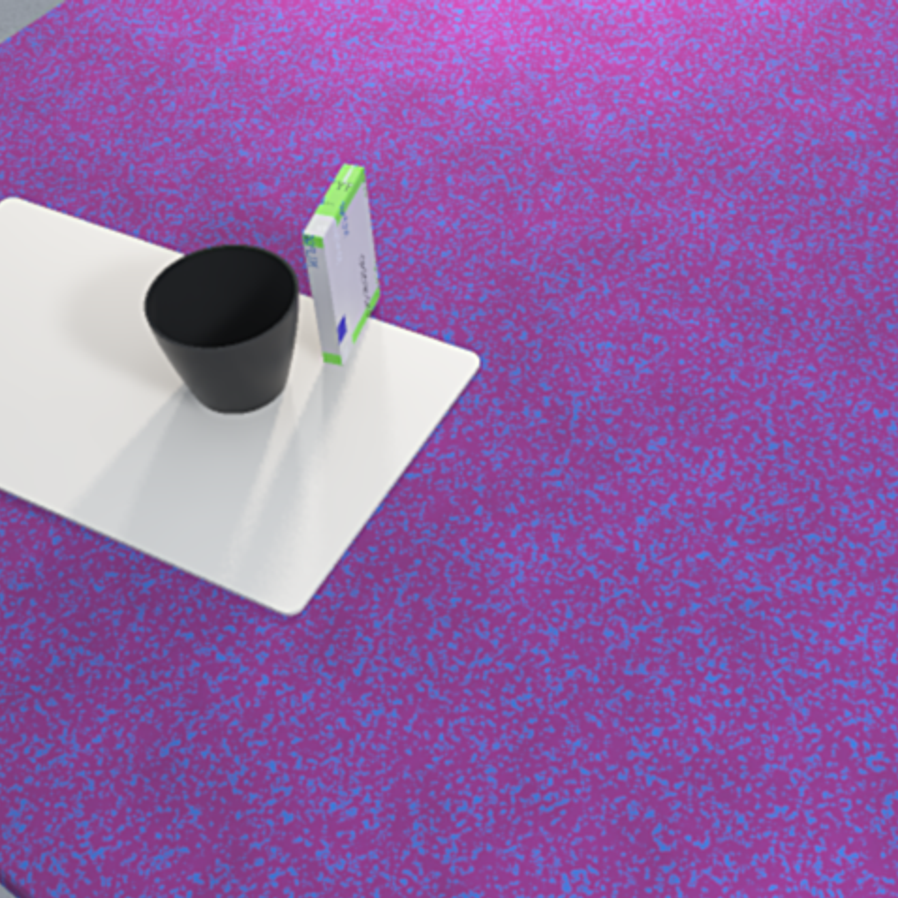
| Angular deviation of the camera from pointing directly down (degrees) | 42 degrees |
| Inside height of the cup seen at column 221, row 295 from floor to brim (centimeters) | 7 cm |
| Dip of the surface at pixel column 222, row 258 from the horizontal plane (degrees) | 82 degrees |
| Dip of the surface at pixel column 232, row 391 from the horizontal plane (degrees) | 75 degrees |
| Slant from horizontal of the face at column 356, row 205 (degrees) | 90 degrees |
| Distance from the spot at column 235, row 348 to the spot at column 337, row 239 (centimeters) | 9 cm |
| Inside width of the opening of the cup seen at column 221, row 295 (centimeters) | 9 cm |
